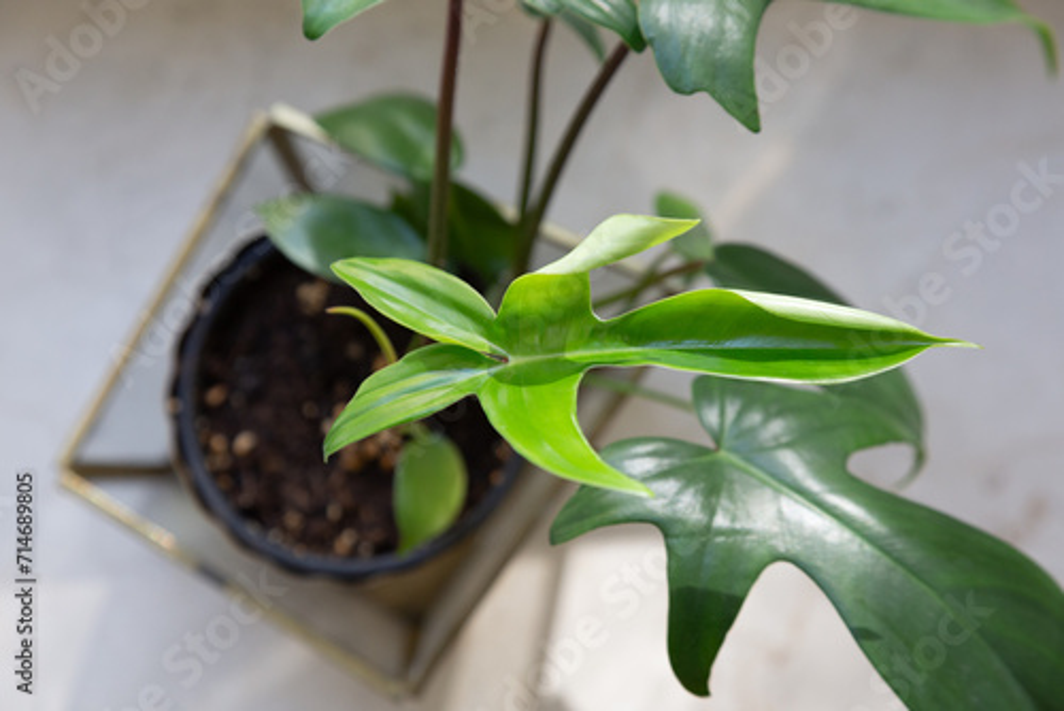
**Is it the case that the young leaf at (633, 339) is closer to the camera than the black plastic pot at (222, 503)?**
Yep.

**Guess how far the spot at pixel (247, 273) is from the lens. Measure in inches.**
25.0 in.

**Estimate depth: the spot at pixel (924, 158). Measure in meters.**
0.769 m.

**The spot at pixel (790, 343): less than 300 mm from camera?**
Nope.

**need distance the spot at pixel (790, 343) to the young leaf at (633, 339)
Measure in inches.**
1.7 in.

